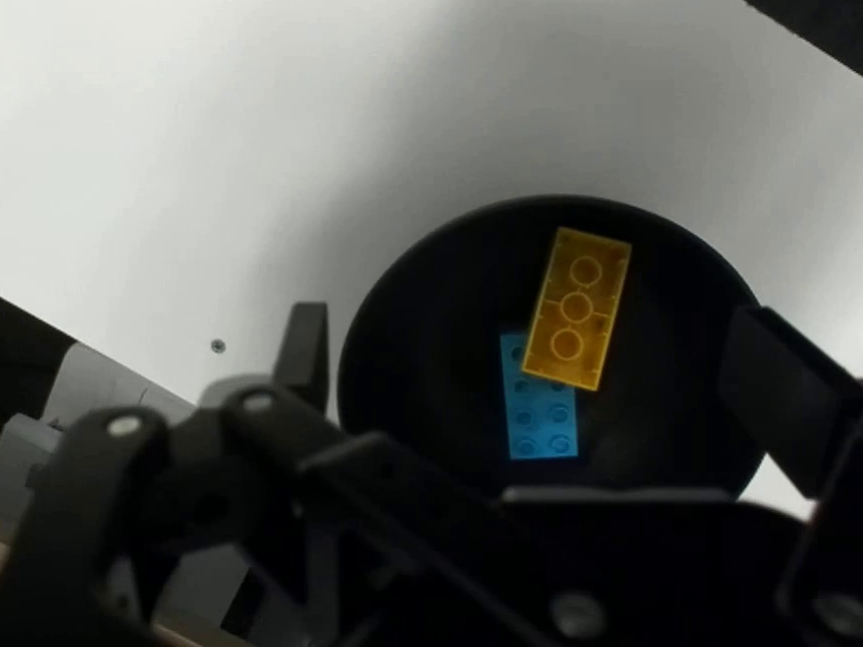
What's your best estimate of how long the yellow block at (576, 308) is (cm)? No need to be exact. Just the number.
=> 6
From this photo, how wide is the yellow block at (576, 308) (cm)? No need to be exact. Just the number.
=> 3
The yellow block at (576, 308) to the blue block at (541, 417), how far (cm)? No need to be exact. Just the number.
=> 7
